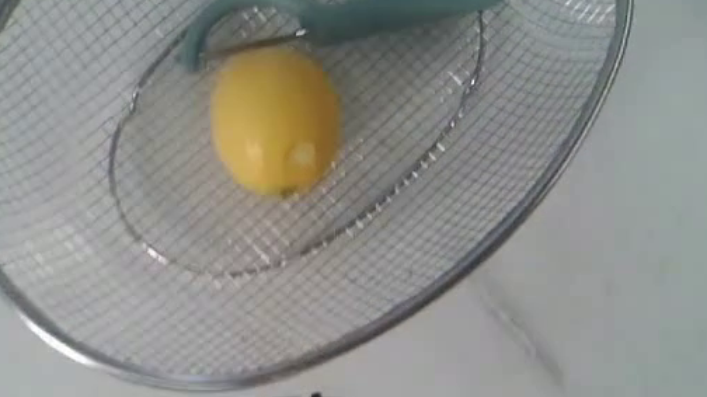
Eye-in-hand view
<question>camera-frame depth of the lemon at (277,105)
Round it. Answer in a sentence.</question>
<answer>In camera coordinates, the lemon at (277,105) has a depth of 28 cm.</answer>
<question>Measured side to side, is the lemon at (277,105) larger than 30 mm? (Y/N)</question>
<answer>Y</answer>
